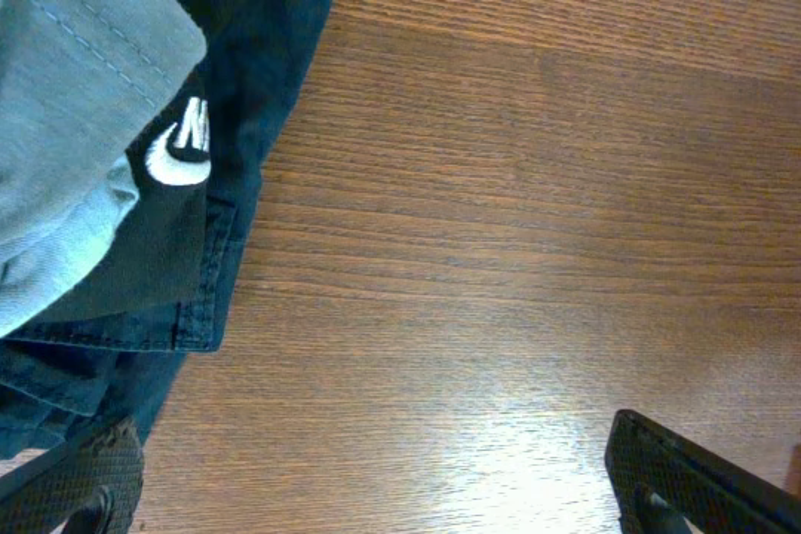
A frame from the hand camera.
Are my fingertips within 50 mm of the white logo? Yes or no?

no

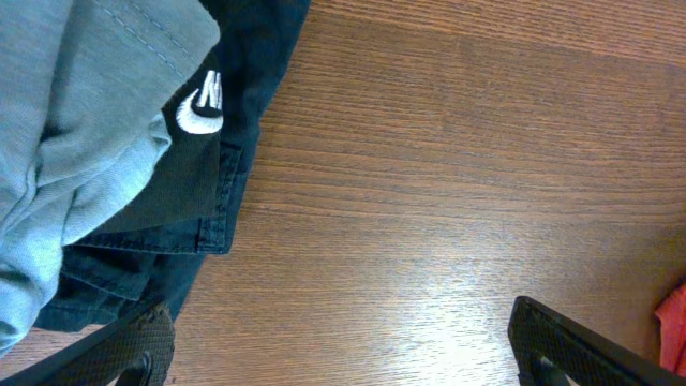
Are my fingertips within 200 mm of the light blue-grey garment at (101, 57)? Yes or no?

yes

